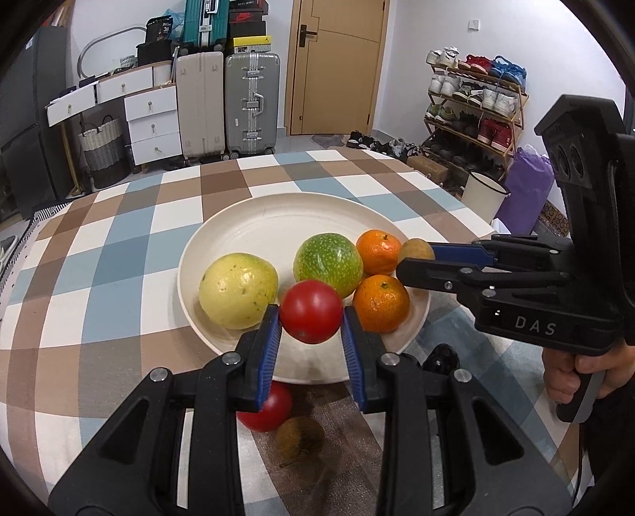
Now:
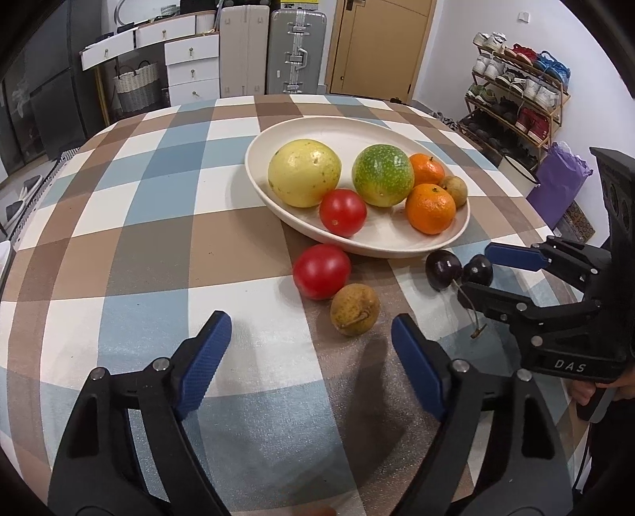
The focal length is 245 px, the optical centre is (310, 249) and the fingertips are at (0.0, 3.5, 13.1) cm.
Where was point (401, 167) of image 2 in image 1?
[346, 258]
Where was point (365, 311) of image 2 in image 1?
[304, 451]
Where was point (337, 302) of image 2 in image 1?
[279, 438]
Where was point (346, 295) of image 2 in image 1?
[285, 433]
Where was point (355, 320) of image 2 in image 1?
[295, 459]
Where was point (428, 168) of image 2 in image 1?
[382, 248]
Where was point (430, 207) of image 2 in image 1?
[379, 307]
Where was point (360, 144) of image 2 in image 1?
[306, 221]
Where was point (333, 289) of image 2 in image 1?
[274, 424]
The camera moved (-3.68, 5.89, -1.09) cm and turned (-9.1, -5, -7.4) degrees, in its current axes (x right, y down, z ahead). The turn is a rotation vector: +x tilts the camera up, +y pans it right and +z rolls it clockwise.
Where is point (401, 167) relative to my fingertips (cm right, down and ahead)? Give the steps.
In image 1: (346, 258)
Lens distortion: too large to triangulate
Estimated depth ≈ 18.6 cm
Right of the camera ≈ 7.5 cm
Down from the camera ≈ -6.8 cm
From the fingertips = (right, down, depth) − fingertips = (7.5, -6.8, 18.6) − (0.0, 3.5, 13.1) = (7.5, -10.3, 5.5) cm
Between the fingers? no
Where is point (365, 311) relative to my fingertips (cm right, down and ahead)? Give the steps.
In image 1: (304, 451)
Lens distortion: too large to triangulate
Estimated depth ≈ 12.8 cm
Right of the camera ≈ 3.0 cm
Down from the camera ≈ 3.4 cm
From the fingertips = (right, down, depth) − fingertips = (3.0, 3.4, 12.8) − (0.0, 3.5, 13.1) = (3.0, -0.1, -0.3) cm
Between the fingers? maybe
